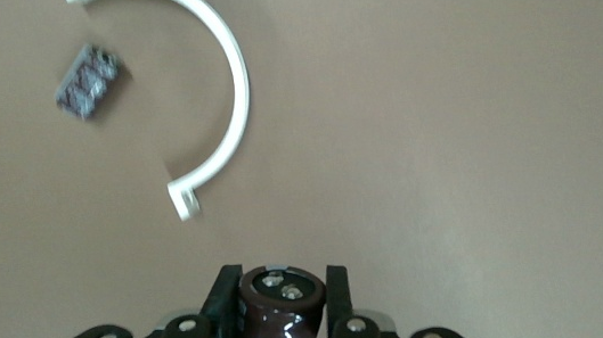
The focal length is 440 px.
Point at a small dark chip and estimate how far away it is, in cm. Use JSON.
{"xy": [91, 80], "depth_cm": 30.6}
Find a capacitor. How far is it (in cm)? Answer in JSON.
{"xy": [278, 329], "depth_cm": 13.2}
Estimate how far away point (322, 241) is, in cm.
36.1
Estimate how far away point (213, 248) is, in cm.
36.2
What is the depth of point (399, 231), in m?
0.360
